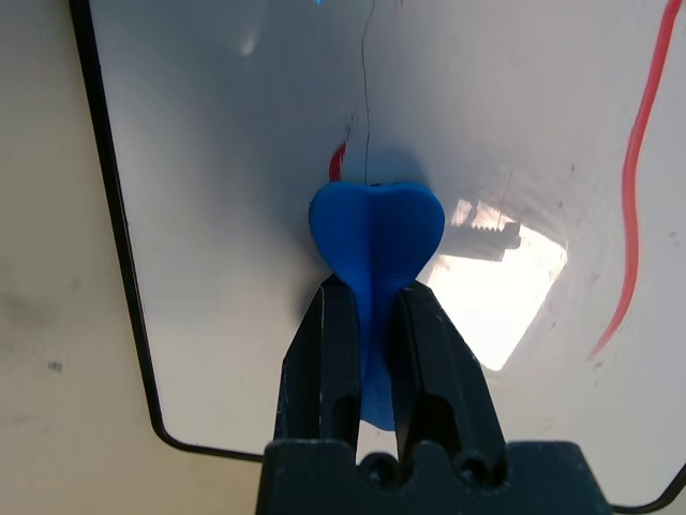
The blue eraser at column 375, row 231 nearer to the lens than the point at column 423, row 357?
no

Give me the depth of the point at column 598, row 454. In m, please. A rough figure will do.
roughly 0.17 meters

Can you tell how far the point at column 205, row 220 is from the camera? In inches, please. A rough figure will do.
roughly 5 inches

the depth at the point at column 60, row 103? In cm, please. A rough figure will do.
roughly 12 centimeters

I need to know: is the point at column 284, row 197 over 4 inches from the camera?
yes

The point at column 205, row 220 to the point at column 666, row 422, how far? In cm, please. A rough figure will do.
roughly 19 centimeters

